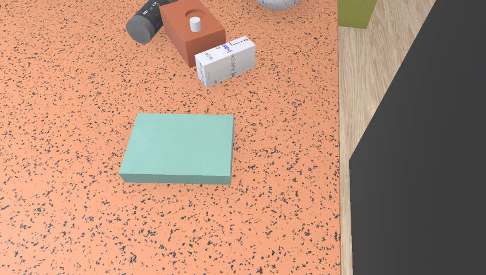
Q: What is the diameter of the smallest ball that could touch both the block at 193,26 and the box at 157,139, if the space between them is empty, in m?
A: 0.111 m
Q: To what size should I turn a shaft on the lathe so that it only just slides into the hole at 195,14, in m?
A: 0.032 m
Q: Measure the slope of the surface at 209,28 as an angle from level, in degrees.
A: 0 deg
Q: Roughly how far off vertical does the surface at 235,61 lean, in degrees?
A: 0 deg
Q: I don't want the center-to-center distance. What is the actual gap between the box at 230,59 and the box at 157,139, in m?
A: 0.068 m
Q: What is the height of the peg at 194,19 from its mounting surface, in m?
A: 0.015 m
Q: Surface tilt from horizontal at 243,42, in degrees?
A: 0 deg
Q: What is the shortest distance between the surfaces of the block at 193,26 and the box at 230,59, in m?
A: 0.023 m
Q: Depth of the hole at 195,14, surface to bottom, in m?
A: 0.006 m
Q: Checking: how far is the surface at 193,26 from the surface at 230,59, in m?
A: 0.074 m
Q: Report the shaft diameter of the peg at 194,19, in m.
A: 0.015 m
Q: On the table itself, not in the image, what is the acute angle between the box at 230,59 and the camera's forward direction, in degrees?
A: 58 deg
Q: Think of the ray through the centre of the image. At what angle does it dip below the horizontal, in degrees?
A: 54 deg
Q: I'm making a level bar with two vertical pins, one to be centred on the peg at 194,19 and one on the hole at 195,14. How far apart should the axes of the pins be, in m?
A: 0.039 m
